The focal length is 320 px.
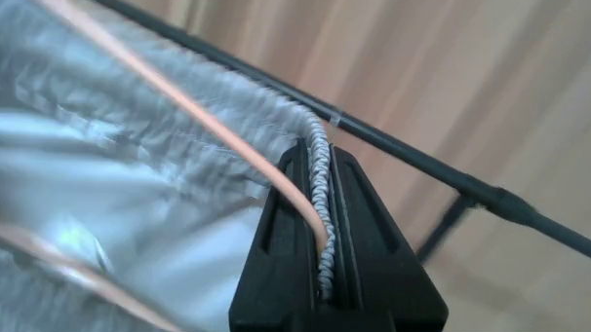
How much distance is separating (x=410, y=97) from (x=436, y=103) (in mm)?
51

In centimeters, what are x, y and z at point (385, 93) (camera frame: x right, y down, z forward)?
(17.7, -14.1, 62.0)

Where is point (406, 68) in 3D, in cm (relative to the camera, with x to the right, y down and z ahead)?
(20.8, -18.2, 59.3)

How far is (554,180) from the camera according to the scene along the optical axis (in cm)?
62.9

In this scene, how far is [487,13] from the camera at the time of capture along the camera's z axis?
0.54 m

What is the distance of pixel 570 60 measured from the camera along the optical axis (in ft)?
1.79

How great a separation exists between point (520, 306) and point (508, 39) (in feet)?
1.96

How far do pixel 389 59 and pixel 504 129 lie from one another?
0.862 ft

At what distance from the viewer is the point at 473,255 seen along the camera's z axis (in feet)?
2.43

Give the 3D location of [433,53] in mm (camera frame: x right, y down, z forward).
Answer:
(251, -206, 575)

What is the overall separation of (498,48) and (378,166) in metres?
0.30

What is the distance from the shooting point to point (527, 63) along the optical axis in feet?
1.82

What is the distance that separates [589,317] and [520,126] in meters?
0.45

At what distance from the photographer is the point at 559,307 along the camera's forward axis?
2.251ft

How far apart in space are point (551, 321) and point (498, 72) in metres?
0.56

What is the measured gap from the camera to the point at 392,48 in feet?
1.91

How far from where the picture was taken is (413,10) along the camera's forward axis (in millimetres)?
549

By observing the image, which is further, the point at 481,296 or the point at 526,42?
the point at 481,296

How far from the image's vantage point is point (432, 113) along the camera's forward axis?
617mm
